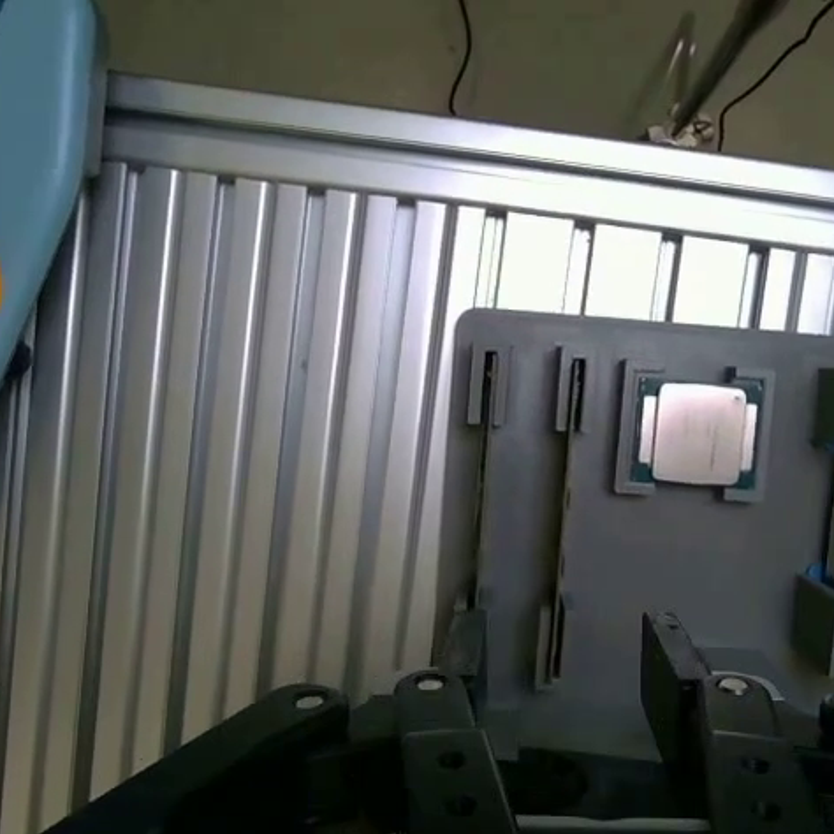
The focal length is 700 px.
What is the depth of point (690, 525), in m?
0.308
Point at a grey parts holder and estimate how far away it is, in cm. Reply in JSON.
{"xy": [562, 553], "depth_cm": 30.1}
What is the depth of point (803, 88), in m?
1.136
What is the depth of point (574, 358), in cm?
28.0
